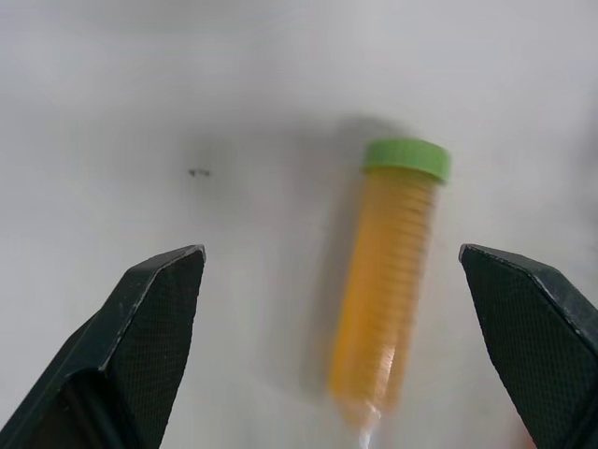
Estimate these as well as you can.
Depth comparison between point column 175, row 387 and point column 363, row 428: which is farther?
point column 363, row 428

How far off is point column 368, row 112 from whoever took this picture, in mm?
168 mm

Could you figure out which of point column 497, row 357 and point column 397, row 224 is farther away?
point column 397, row 224

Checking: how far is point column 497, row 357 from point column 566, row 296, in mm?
24 mm

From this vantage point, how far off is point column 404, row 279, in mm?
144 mm

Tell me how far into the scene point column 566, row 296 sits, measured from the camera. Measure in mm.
66 mm

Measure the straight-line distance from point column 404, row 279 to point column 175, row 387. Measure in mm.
97 mm

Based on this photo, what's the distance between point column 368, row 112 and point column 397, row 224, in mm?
57 mm

